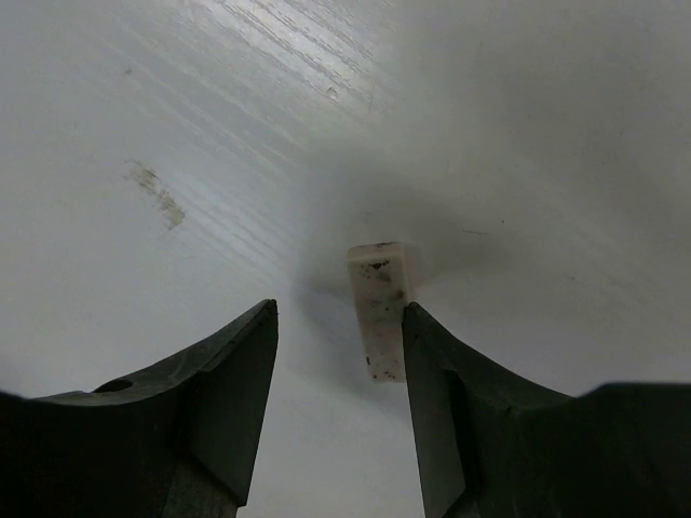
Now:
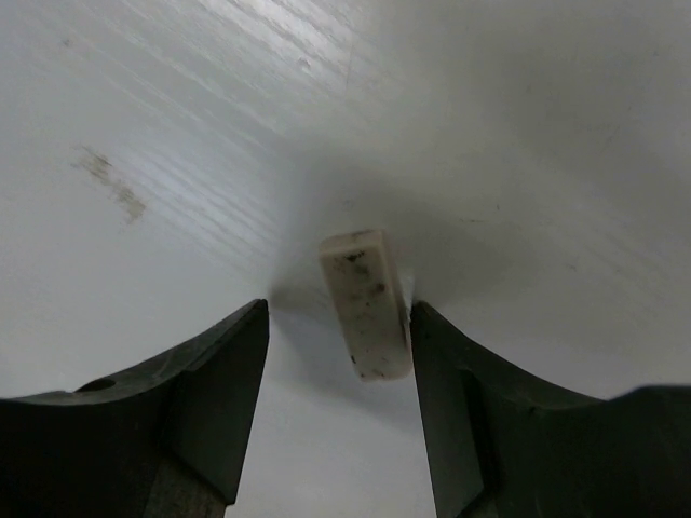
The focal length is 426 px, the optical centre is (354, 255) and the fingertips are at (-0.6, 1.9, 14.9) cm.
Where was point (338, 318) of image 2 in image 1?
[358, 321]
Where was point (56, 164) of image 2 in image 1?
[109, 176]
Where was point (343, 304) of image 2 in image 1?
[364, 308]
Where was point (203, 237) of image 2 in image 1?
[234, 243]
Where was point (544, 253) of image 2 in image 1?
[546, 263]
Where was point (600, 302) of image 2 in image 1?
[598, 311]
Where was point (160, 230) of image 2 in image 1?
[196, 236]
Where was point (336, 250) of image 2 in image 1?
[362, 258]
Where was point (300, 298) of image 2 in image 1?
[321, 300]
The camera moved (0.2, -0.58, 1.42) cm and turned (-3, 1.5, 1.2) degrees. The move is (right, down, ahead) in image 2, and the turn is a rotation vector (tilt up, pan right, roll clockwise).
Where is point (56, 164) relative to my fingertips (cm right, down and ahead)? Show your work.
Same point in image 1: (109, 176)
Lens distortion: small
With the camera's turn undone = (109, 176) rotated by (3, -1.5, -1.2) degrees = (89, 157)
Parallax in x = 89 - 56 = 33 px
Pixels from centre = 89 - 354 = -265 px
Depth = (focal length * move right - pixels from centre * move ahead) / parallax = (426 * 0.2 - (-265) * 1.42) / 33 = (85.2 - (-376.3)) / 33 = 461.5 / 33 = 14.0 cm
Right of the camera: about -10.0 cm
Down from the camera: about -3.1 cm
From the fingertips = (right, down, depth) - fingertips = (-10.0, -3.1, 14.0) - (-0.6, 1.9, 14.9) = (-9.4, -5.0, -0.9) cm
Between the fingers? no
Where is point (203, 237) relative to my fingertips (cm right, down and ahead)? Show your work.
Same point in image 1: (234, 243)
Lens distortion: small
With the camera's turn undone = (234, 243) rotated by (3, -1.5, -1.2) degrees = (221, 223)
Parallax in x = 221 - 203 = 18 px
Pixels from centre = 221 - 354 = -133 px
Depth = (focal length * move right - pixels from centre * move ahead) / parallax = (426 * 0.2 - (-133) * 1.42) / 18 = (85.2 - (-188.86)) / 18 = 274.06 / 18 = 15.2 cm
Right of the camera = (x - centre x) * depth / focal length = (203 - 354) * 15.2 / 426 = -5.4 cm
Down from the camera = (y - centre y) * depth / focal length = (237 - 255) * 15.2 / 426 = -0.6 cm
From the fingertips = (right, down, depth) - fingertips = (-5.4, -0.6, 15.2) - (-0.6, 1.9, 14.9) = (-4.8, -2.5, 0.3) cm
Between the fingers? no
